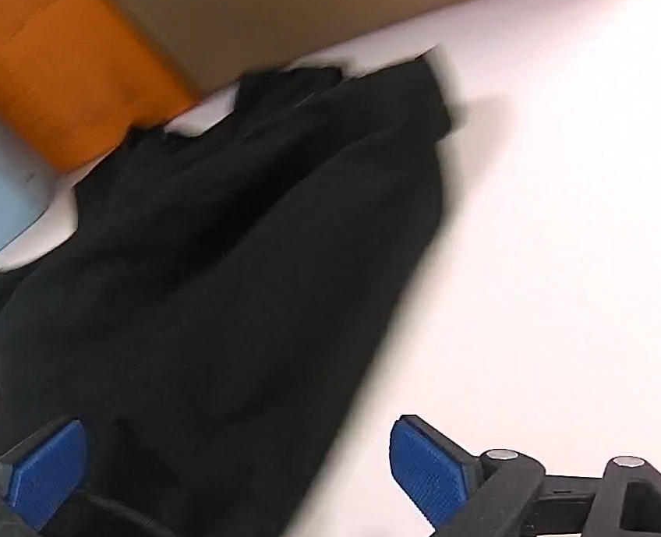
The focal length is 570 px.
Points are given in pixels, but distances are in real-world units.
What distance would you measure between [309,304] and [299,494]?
77mm

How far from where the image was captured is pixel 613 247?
8.52 inches

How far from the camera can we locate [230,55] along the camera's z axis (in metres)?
0.477

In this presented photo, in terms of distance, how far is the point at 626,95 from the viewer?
0.255 metres

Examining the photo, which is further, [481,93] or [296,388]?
[481,93]

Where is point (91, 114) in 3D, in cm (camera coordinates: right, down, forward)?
(-23.6, -15.7, 53.0)

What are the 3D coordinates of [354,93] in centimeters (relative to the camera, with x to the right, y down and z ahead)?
(1.4, -8.9, 28.5)

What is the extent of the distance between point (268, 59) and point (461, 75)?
205mm

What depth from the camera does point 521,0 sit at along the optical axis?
0.343 meters

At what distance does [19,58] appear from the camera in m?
0.479

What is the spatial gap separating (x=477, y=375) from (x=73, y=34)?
0.462 meters

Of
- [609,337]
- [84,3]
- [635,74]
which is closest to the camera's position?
[609,337]

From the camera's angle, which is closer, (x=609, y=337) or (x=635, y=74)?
(x=609, y=337)

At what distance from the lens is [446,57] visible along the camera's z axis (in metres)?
0.346

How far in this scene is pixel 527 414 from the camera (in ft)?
0.643

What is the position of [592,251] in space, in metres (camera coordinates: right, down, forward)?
(0.109, -0.007, 0.221)

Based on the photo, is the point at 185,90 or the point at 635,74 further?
the point at 185,90

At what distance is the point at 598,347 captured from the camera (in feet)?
0.645

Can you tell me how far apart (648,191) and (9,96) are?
56.1 cm

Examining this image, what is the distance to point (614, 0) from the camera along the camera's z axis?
0.976 ft

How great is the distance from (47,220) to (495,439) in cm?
49.3

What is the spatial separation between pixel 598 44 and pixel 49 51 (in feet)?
1.536

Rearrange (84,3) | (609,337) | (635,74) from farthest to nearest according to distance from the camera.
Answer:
1. (84,3)
2. (635,74)
3. (609,337)
